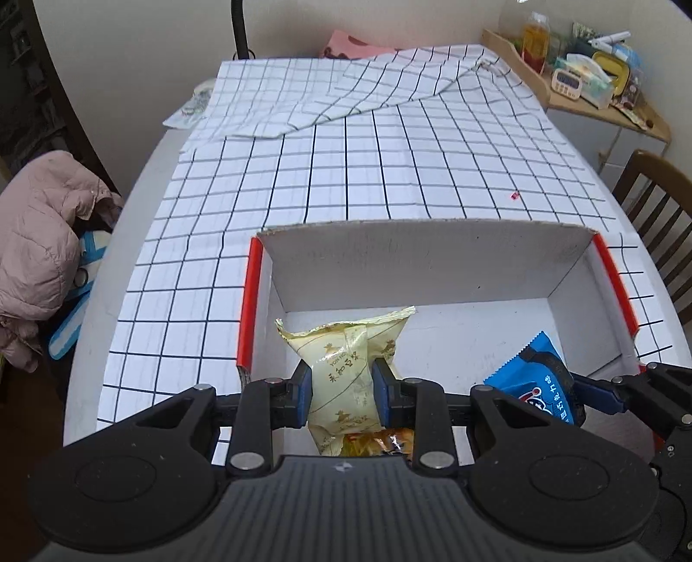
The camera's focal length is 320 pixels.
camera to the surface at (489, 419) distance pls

7.5 centimeters

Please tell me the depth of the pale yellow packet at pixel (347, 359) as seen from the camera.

14.0 centimeters

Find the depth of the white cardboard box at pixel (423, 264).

24.8 centimeters

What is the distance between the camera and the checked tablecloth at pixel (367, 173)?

40.7 centimeters

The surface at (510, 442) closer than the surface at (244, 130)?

Yes

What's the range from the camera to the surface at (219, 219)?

37.4 centimeters

